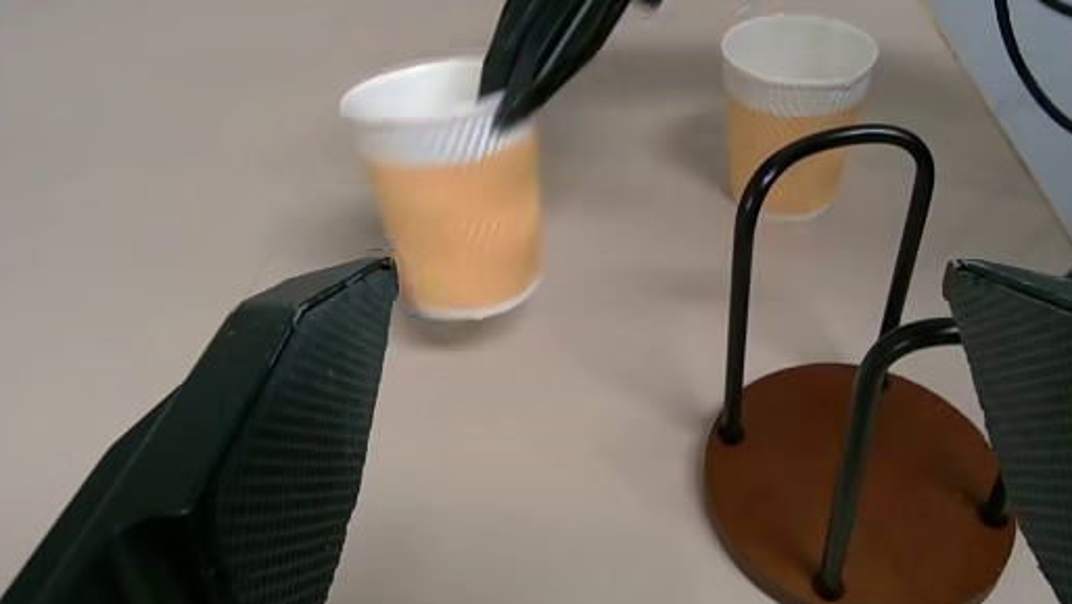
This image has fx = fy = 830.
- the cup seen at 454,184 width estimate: 2.5 inches.
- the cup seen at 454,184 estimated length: 4.2 inches.
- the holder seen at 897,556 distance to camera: 10.4 inches.
